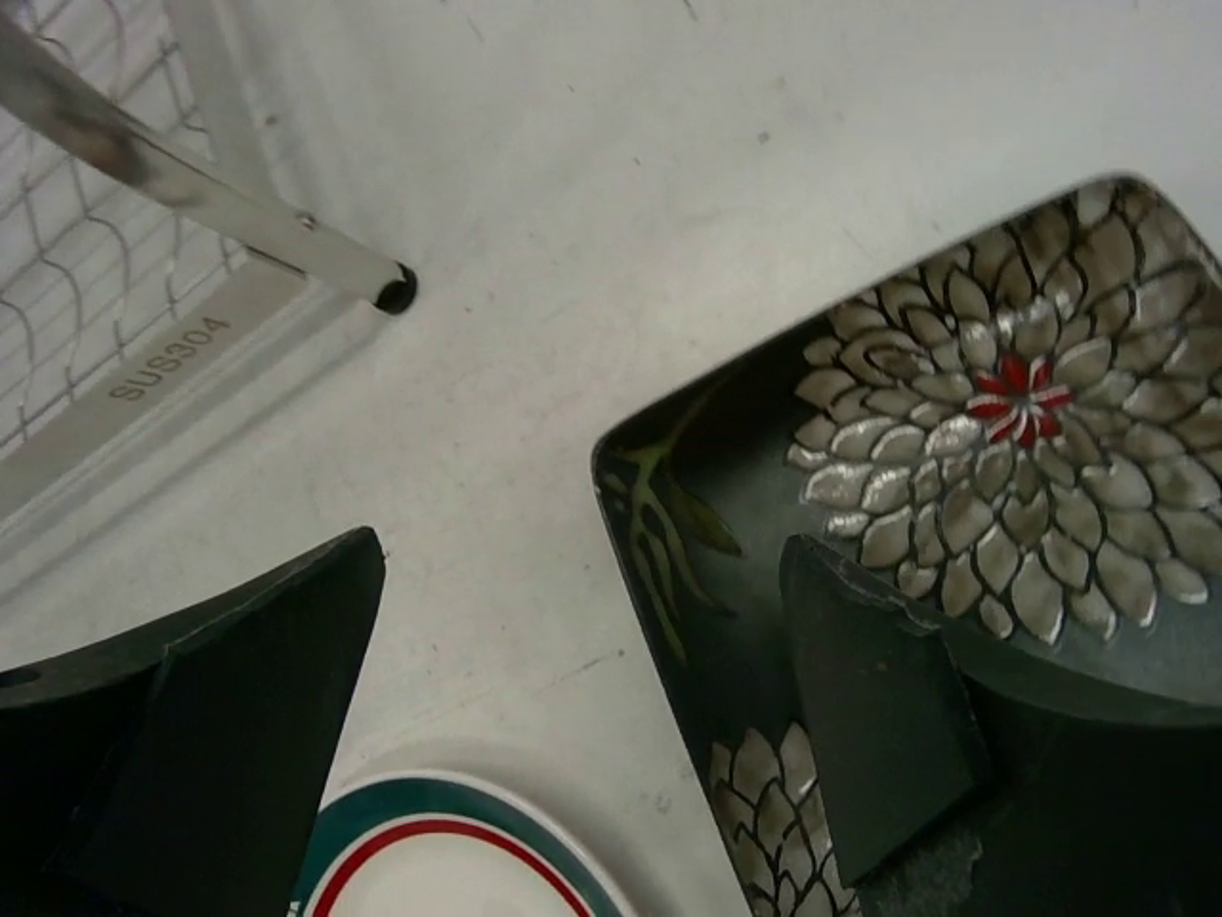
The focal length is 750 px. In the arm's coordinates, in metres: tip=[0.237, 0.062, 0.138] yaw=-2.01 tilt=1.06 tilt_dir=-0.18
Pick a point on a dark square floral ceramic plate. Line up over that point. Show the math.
Dark square floral ceramic plate: pixel (990, 428)
Where the gripper would land: (741, 554)
Gap right in the image ≈ 0.079 m
Gap up in the image ≈ 0.039 m
Image right, in the arm's axes = (cos(yaw), sin(yaw)) = (cos(-2.01), sin(-2.01)) = (-0.425, -0.905)
Image up, in the arm's axes = (-sin(yaw), cos(yaw)) = (0.905, -0.425)
Move = gap right × image right + gap up × image up = 0.079 × (-0.425, -0.905) + 0.039 × (0.905, -0.425) = (0.002, -0.088) m
Goal = tip + move = (0.237, 0.062) + (0.002, -0.088) = (0.239, -0.026) m
Distance to move = √(0.002² + (-0.088)²) = 0.088 m
Lined up before the move (within 0.02 m)? 0.088 ≥ 0.02, so no
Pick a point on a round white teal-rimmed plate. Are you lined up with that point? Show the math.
Round white teal-rimmed plate: pixel (422, 841)
Where the gripper would land: (741, 554)
Gap right in the image ≈ -0.133 m
Gap up in the image ≈ -0.115 m
Image right, in the arm's axes = (cos(yaw), sin(yaw)) = (cos(-2.01), sin(-2.01)) = (-0.425, -0.905)
Image up, in the arm's axes = (-sin(yaw), cos(yaw)) = (0.905, -0.425)
Move = gap right × image right + gap up × image up = -0.133 × (-0.425, -0.905) + (-0.115) × (0.905, -0.425) = (-0.048, 0.169) m
Goal = tip + move = (0.237, 0.062) + (-0.048, 0.169) = (0.189, 0.231) m
Distance to move = √((-0.048)² + 0.169²) = 0.176 m
Lined up (within 0.02 m)? 0.176 ≥ 0.02, so no
